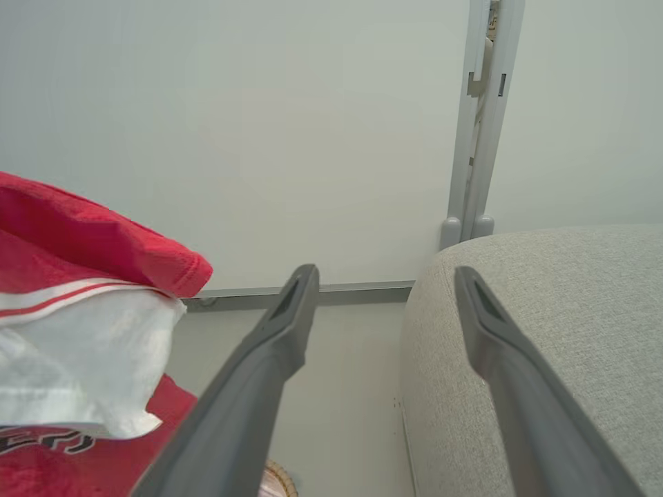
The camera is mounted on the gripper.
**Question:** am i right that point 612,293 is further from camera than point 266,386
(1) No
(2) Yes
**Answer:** (2)

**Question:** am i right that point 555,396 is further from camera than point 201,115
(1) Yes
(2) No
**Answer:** (2)

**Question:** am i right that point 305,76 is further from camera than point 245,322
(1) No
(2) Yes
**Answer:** (1)

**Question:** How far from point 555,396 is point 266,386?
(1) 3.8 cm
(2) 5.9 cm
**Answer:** (2)

